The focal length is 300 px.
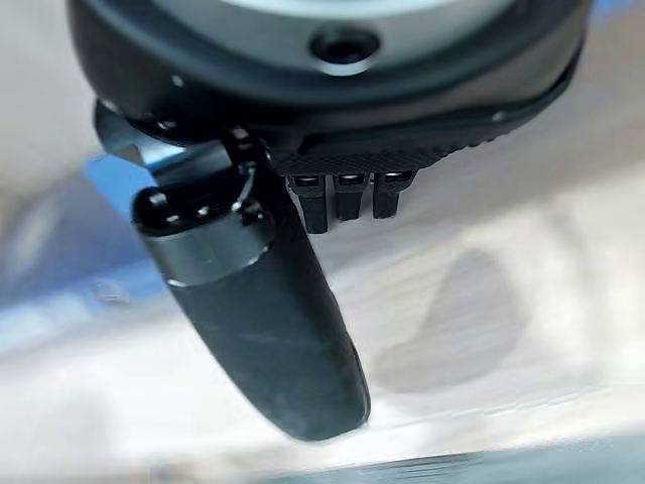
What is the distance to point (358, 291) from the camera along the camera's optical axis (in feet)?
0.52

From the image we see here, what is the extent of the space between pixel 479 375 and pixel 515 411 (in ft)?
0.05

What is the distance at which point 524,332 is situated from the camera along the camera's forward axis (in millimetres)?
121

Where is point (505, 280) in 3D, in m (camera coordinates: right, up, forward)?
(0.081, -0.013, 0.134)

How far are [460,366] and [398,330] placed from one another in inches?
1.12

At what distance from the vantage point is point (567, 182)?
14.8cm

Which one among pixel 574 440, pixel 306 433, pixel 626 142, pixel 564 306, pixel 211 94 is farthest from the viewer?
pixel 626 142

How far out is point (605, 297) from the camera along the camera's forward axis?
0.12 m

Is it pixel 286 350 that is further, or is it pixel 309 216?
pixel 309 216

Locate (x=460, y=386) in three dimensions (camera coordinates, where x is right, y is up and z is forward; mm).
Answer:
(54, -53, 119)

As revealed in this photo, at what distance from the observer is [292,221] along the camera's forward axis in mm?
61

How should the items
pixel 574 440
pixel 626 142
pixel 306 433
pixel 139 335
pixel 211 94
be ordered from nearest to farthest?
pixel 211 94 → pixel 306 433 → pixel 574 440 → pixel 626 142 → pixel 139 335

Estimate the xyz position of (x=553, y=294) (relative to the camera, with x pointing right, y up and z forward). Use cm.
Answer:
(9.5, -1.8, 12.5)

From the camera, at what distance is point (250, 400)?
2.83 inches

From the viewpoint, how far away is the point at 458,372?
0.401ft

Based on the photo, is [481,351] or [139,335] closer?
[481,351]

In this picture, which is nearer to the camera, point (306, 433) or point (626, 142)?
point (306, 433)

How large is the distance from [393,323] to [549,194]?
0.10 m

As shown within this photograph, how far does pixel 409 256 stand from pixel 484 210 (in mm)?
45

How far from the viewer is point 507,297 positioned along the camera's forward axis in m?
0.13

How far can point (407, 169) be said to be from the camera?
0.08m

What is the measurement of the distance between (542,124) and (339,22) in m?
0.18
